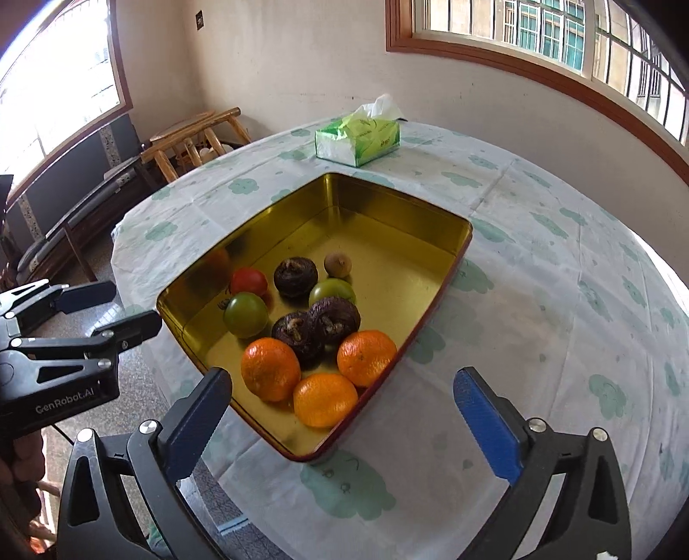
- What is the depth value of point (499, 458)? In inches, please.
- 2.5 in
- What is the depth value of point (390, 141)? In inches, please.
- 16.1 in
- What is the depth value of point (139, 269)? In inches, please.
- 10.8 in
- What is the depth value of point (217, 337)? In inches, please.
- 8.2 in
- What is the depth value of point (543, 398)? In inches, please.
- 6.2 in
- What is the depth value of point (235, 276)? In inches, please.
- 8.5 in
